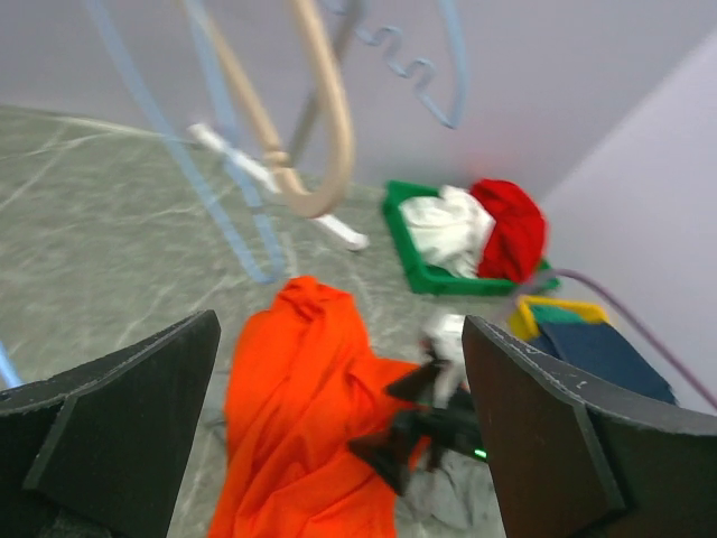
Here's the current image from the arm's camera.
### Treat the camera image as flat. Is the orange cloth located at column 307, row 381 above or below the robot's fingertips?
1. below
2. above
1

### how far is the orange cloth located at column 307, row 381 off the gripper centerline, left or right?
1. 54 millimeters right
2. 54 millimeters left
2

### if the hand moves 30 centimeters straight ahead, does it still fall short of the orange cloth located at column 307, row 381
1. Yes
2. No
2

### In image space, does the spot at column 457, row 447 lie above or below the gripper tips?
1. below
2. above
1

